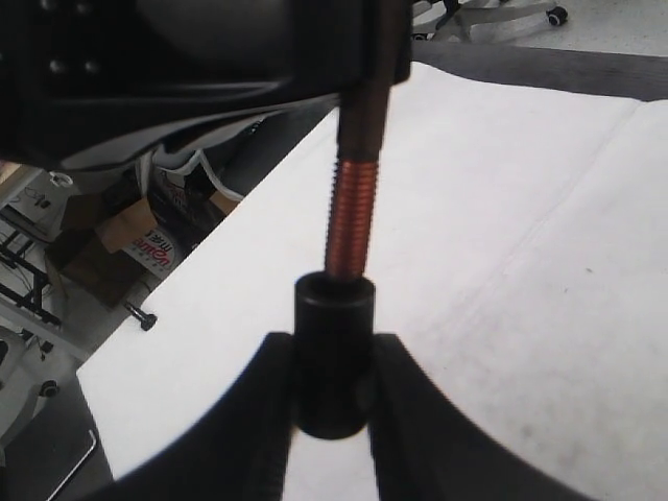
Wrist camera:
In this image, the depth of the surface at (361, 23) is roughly 8.1 cm.
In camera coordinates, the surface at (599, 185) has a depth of 43.5 cm.
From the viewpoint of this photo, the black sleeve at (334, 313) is 10.2 cm away.
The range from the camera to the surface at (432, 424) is 7.9 cm.
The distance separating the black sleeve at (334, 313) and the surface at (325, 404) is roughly 2.1 cm.
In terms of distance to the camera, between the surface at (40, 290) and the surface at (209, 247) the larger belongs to the surface at (40, 290).
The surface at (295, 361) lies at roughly 10.7 cm from the camera.
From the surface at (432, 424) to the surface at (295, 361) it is 3.7 cm.
